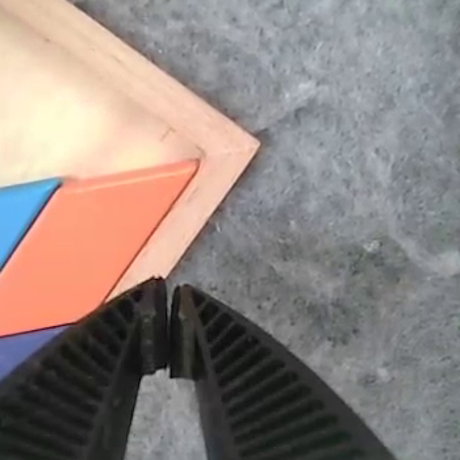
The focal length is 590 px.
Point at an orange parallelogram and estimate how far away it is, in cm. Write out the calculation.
Position in the image: (96, 224)
Opposite edges: (35, 222), (117, 280)
Apparent size = √((117 − 35)² + (280 − 222)²) = 100 px
Actual size ≈ 2.5 cm
Distance = focal length × actual size / apparent size = 590 × 2.5 / 100 = 14.8 cm
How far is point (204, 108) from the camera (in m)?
0.15
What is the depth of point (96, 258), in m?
0.15
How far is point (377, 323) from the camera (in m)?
0.17
